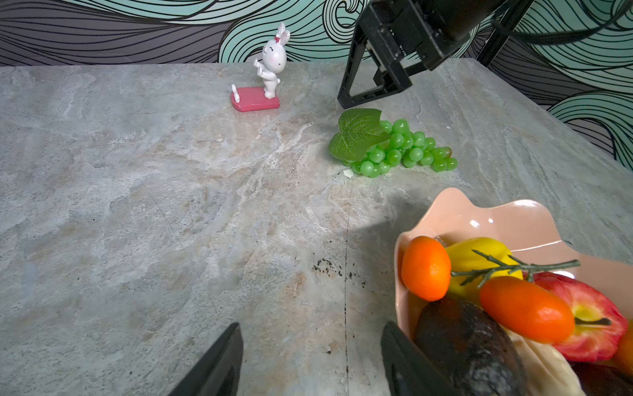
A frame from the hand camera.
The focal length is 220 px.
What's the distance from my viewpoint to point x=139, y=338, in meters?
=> 0.181
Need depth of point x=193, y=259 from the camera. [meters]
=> 0.222
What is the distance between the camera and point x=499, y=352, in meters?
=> 0.120
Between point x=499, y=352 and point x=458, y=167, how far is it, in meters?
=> 0.306
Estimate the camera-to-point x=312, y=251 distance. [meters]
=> 0.244
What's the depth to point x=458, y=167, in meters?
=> 0.361
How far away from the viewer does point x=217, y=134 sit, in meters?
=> 0.323
